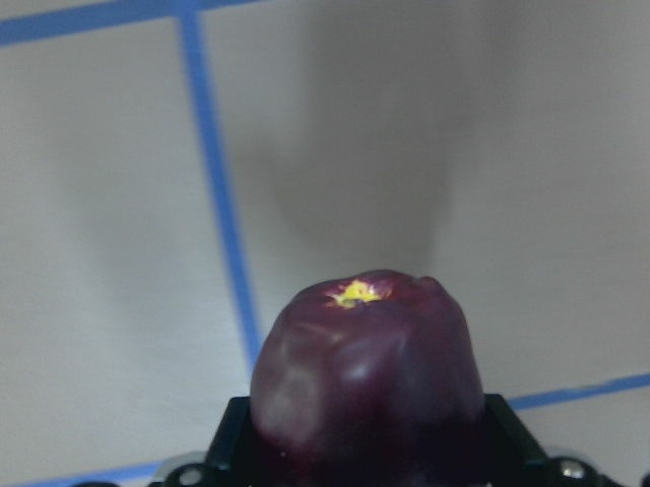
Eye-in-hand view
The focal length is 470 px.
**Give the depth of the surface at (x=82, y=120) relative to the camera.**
8.2in

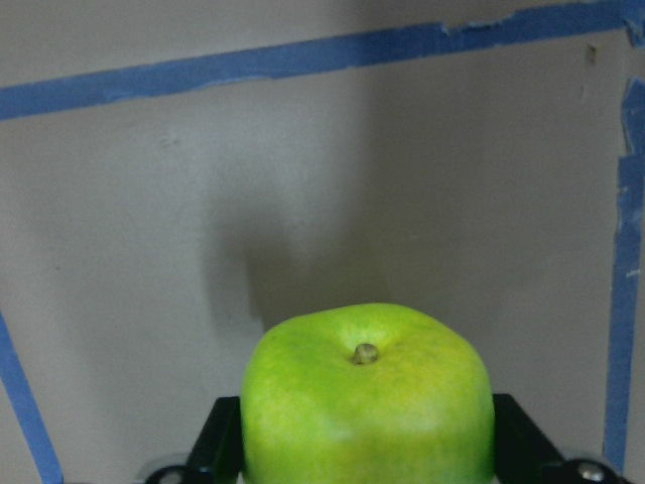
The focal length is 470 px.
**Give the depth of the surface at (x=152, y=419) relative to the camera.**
7.4in

